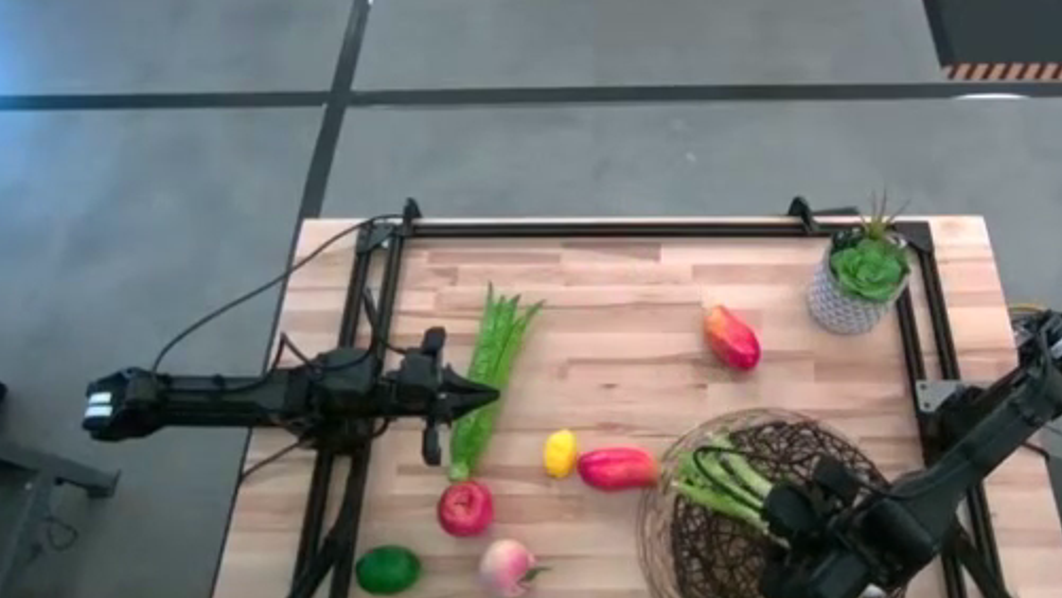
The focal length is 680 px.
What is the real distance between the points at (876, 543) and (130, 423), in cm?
89.0
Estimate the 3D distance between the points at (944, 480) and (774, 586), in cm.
22.1
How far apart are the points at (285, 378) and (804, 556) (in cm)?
67.7
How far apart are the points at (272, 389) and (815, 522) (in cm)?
68.2
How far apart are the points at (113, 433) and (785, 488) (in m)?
0.84
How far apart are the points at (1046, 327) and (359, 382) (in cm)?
75.4
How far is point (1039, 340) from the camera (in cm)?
67.4
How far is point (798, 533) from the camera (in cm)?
73.3
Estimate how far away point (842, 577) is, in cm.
62.9
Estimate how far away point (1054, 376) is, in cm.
62.8
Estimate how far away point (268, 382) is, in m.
0.86
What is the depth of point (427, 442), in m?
0.86
